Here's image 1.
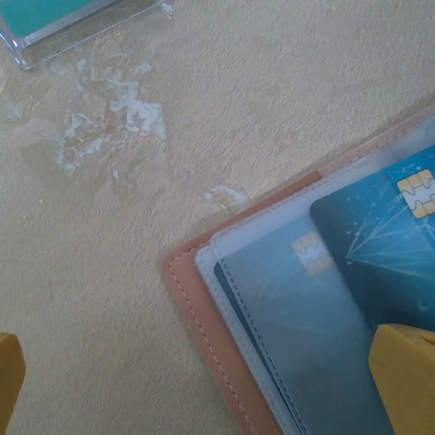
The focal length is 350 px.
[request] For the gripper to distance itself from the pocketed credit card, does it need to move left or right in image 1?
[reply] left
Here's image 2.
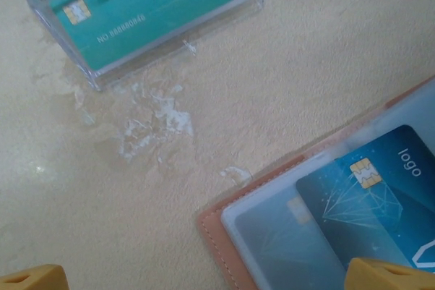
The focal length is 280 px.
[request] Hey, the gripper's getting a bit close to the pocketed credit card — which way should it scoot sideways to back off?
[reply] left
